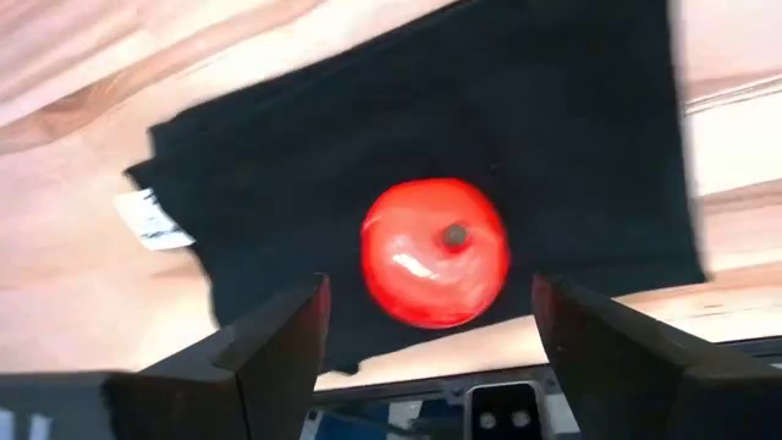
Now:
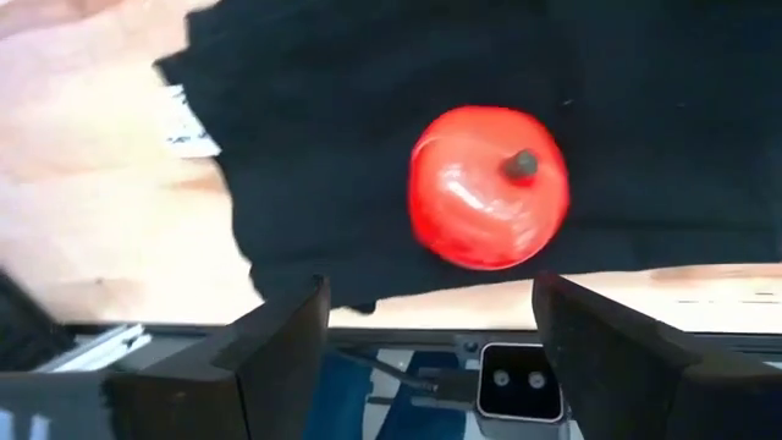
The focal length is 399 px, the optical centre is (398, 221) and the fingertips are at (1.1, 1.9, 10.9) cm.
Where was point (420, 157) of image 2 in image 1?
[369, 235]
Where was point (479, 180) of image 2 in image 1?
[422, 252]
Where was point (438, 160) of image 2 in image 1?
[383, 238]
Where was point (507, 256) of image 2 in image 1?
[461, 313]
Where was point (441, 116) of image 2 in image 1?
[383, 195]
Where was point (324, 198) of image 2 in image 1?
[292, 273]
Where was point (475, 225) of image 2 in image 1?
[426, 292]
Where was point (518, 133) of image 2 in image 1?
[452, 204]
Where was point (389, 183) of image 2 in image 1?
[349, 255]
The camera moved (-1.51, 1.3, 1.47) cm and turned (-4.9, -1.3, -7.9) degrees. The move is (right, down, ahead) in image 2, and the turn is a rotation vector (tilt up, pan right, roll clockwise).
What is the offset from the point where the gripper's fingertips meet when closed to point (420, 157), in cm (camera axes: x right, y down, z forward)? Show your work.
In image 1: (369, 235)
Lens distortion: small
Corrected for the turn = (369, 235) rotated by (4.9, 1.3, 7.9) degrees = (379, 197)
Disparity in x = 379 - 420 = -41 px
Pixels from centre = 379 - 398 = -19 px
Depth = (focal length * move right - pixels from centre * move ahead) / disparity = (399 * (-1.51) - (-19) * 1.47) / (-41) = (-602.49 - (-27.93)) / (-41) = -574.56 / (-41) = 14.0 cm
Right of the camera = (x - centre x) * depth / focal length = (420 - 398) * 14.0 / 399 = 0.8 cm
Down from the camera = (y - centre y) * depth / focal length = (157 - 221) * 14.0 / 399 = -2.2 cm
Offset = (right, down, depth) - fingertips = (0.8, -2.2, 14.0) - (1.1, 1.9, 10.9) = (-0.3, -4.1, 3.1) cm
Is that point where the fingertips would close? no
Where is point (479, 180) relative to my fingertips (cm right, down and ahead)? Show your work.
In image 1: (422, 252)
Lens distortion: small
Corrected for the turn = (422, 252) rotated by (4.9, 1.3, 7.9) degrees = (429, 222)
Disparity in x = 429 - 479 = -50 px
Pixels from centre = 429 - 398 = 31 px
Depth = (focal length * move right - pixels from centre * move ahead) / disparity = (399 * (-1.51) - 31 * 1.47) / (-50) = (-602.49 - 45.57) / (-50) = -648.06 / (-50) = 13.0 cm
Right of the camera = (x - centre x) * depth / focal length = (479 - 398) * 13.0 / 399 = 2.6 cm
Down from the camera = (y - centre y) * depth / focal length = (180 - 221) * 13.0 / 399 = -1.3 cm
Offset = (right, down, depth) - fingertips = (2.6, -1.3, 13.0) - (1.1, 1.9, 10.9) = (1.5, -3.2, 2.1) cm
Is that point where the fingertips would close? no
